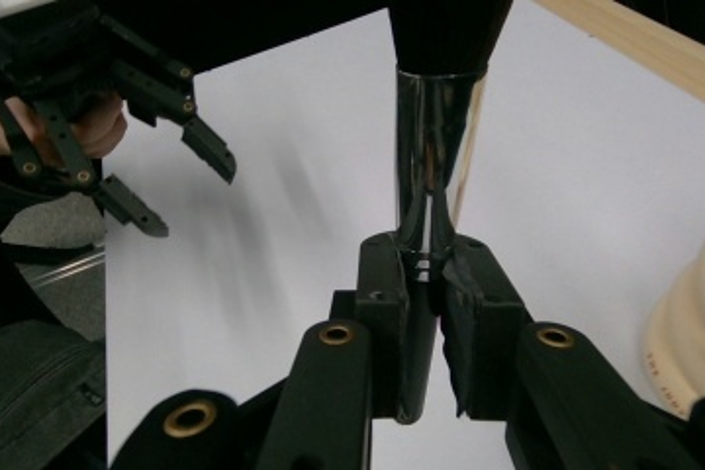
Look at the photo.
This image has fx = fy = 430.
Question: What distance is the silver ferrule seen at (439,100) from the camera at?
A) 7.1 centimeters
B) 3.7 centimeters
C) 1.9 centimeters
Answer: A

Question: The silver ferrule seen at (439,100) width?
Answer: 1.4 centimeters

